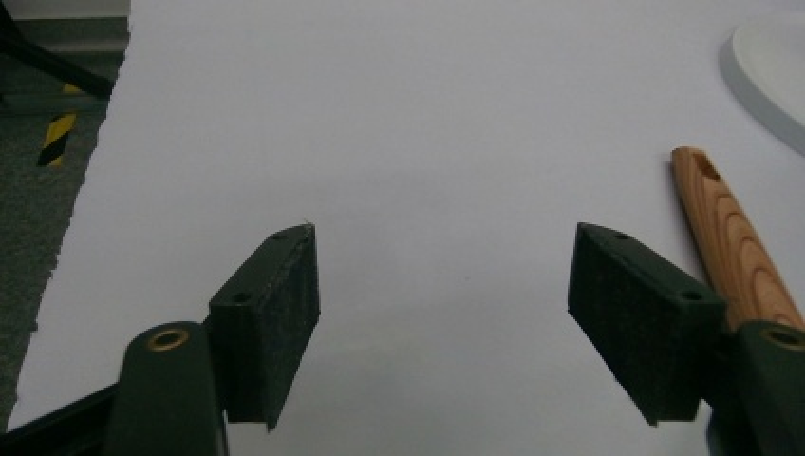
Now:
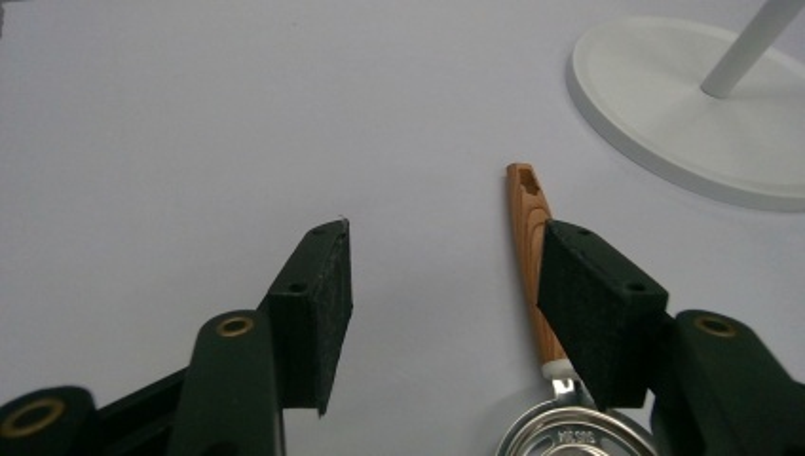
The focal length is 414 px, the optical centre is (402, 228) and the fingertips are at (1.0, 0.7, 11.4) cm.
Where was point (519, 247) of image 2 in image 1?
[707, 236]
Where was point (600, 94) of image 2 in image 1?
[766, 81]
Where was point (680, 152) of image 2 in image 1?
out of view
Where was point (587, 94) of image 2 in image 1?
[753, 81]
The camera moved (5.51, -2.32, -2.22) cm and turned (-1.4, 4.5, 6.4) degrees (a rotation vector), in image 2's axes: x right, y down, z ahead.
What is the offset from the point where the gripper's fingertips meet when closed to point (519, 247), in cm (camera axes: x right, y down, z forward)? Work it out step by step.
Match in image 1: (707, 236)
Lens distortion: small
With the camera's turn undone = (707, 236) rotated by (1.4, -4.5, -6.4) degrees = (658, 195)
Disparity in x = 658 − 519 = 139 px
Pixels from centre = 658 − 402 = 256 px
Depth = (focal length × move right − pixels from centre × move ahead) ÷ disparity = (414 × 5.51 − 256 × (-2.22)) ÷ 139 = (2281.14 − (-568.32)) ÷ 139 = 2849.46 ÷ 139 = 20.5 cm
Right of the camera = (x − centre x) × depth ÷ focal length = (519 − 402) × 20.5 ÷ 414 = 5.8 cm
Down from the camera = (y − centre y) × depth ÷ focal length = (247 − 228) × 20.5 ÷ 414 = 0.9 cm
From the fingertips = (right, down, depth) − fingertips = (5.8, 0.9, 20.5) − (1.0, 0.7, 11.4) = (4.8, 0.2, 9.1) cm
Would closing now pinch that exact spot? no
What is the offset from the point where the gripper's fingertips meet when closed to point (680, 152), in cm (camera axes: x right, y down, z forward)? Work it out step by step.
Match in image 1: out of view, so can't triangulate
Depth ≈ 25.5 cm
Right of the camera ≈ 17.3 cm
Down from the camera ≈ -4.7 cm
From the fingertips = (right, down, depth) − fingertips = (17.3, -4.7, 25.5) − (1.0, 0.7, 11.4) = (16.3, -5.4, 14.1) cm
Would closing now pinch that exact spot? no
